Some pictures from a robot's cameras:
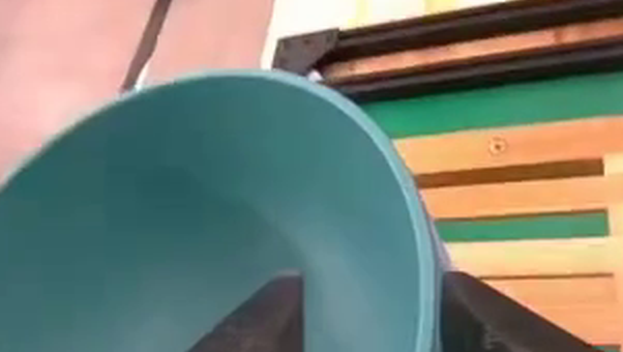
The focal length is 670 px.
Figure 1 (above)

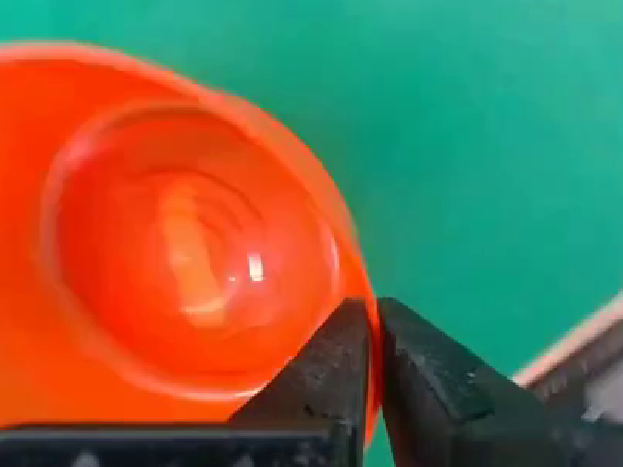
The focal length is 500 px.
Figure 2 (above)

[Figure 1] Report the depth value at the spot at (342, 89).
572 millimeters or so.
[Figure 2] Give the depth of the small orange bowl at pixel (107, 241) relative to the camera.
Around 146 millimeters.
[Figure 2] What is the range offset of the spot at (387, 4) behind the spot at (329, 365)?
It's 65 millimeters farther away.
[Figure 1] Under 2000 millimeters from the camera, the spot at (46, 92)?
no
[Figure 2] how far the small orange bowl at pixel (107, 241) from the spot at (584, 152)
Straight line: 150 millimeters.
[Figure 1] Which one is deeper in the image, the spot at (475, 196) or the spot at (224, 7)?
The more distant is the spot at (224, 7).
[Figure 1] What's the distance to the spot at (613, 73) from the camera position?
Approximately 489 millimeters.
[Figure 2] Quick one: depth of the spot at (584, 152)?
The camera is 158 millimeters from the spot at (584, 152).
